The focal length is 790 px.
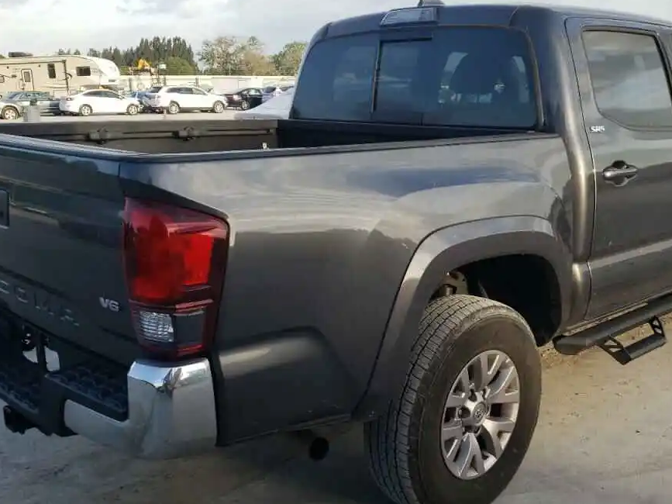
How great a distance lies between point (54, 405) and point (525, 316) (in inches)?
78.1

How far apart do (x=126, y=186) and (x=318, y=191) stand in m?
0.57

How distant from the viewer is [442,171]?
278cm

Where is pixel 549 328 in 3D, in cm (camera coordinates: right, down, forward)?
(93, 33, 341)

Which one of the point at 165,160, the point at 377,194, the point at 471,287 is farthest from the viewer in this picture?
the point at 471,287

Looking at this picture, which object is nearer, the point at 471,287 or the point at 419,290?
the point at 419,290

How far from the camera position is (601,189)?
3.38 metres

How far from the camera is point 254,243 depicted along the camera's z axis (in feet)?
7.44

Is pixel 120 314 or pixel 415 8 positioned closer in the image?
pixel 120 314

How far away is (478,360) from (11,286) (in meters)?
1.73

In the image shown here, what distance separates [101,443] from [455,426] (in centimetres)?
127

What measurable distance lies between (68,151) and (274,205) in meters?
0.64

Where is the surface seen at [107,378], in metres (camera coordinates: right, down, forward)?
(-0.73, 0.40, 2.54)

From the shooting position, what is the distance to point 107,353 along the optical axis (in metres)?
2.50

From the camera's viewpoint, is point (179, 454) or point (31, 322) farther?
point (31, 322)

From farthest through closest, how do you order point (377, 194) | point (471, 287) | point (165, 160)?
point (471, 287) > point (377, 194) > point (165, 160)

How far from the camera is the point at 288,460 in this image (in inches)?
142

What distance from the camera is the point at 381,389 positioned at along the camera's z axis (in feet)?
8.72

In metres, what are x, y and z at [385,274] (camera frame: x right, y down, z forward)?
(0.16, 0.07, 2.56)

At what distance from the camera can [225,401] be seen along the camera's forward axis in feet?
7.58

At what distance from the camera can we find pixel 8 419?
2.96 m

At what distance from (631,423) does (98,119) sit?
3281 millimetres

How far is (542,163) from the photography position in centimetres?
316
